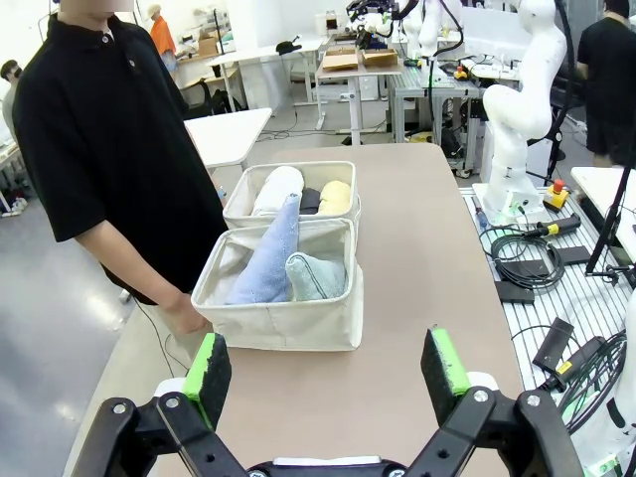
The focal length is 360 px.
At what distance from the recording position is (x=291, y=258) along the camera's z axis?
529 mm

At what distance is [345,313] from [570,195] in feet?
3.451

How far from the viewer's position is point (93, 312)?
1.988 metres

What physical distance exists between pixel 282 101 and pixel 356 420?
13.209 feet

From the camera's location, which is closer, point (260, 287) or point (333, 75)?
point (260, 287)

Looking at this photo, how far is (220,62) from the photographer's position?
301.8 cm

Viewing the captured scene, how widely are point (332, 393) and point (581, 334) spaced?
25.20 inches

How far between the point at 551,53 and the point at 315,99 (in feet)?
12.002

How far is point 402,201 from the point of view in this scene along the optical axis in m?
0.944

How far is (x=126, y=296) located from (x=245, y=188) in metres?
1.654

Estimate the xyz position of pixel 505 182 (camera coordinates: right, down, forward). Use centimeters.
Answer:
(58.0, -18.6, 99.3)

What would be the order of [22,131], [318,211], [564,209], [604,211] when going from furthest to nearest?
[564,209], [604,211], [318,211], [22,131]

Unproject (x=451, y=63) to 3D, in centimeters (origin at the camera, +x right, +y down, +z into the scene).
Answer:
(98.4, -130.9, 227.4)

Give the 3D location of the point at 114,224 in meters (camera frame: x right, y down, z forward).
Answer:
(-0.407, -0.038, 0.649)

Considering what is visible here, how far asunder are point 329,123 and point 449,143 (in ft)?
4.811

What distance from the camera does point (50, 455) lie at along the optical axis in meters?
1.229

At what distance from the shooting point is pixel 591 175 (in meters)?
1.051

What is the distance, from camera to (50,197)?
494 mm

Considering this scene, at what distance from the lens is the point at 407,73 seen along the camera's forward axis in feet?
7.224

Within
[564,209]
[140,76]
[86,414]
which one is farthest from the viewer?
[86,414]

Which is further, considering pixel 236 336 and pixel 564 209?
pixel 564 209

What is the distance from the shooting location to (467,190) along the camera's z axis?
120.9 cm
